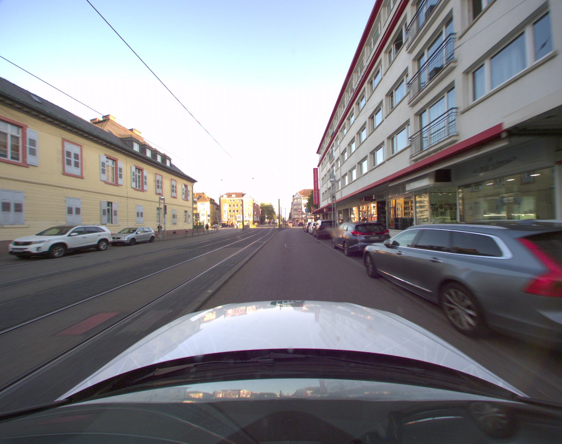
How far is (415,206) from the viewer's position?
10961 mm

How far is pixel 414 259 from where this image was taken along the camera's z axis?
3.73 m

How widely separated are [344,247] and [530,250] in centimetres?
731

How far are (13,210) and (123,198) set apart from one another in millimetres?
8546

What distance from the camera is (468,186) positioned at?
313 inches

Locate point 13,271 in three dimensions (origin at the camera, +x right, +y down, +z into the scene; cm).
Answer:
(-1035, 193, 802)

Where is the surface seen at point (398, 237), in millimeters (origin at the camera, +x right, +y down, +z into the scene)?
(2546, 371, 4701)

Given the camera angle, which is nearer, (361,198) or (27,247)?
(27,247)

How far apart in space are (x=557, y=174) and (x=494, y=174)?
4.64 feet

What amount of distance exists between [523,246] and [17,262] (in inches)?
686

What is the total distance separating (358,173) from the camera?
1988 cm

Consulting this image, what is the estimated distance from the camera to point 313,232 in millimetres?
20554

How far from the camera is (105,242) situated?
14065 millimetres

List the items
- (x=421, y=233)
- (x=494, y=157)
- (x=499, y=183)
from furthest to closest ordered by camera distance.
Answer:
(x=499, y=183), (x=494, y=157), (x=421, y=233)

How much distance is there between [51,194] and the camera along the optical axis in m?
14.5

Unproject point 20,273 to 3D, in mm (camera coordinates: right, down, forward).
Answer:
(-9673, 1898, 7702)

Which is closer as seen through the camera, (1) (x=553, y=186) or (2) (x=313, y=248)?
(1) (x=553, y=186)

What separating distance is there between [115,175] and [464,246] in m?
25.8

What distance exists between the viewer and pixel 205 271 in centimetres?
651

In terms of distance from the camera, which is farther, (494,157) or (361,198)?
(361,198)

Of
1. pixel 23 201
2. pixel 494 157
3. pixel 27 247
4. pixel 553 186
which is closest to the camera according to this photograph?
pixel 553 186

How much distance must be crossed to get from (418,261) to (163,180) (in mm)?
31056

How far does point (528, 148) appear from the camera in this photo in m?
5.62
